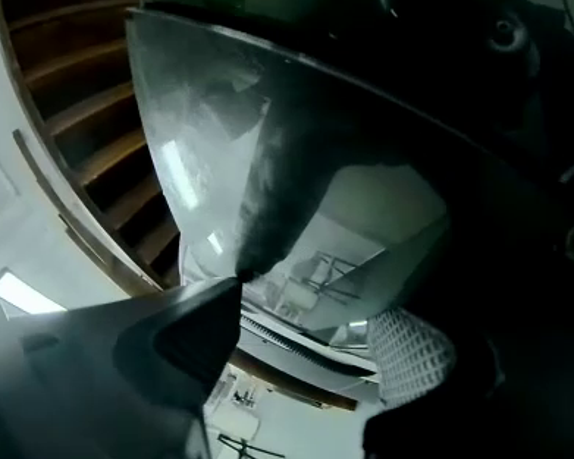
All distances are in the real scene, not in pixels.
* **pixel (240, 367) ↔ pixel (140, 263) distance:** 0.84 m
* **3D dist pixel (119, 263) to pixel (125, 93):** 1.13 m
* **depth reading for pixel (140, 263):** 1.19 m
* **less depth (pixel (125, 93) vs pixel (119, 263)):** pixel (125, 93)
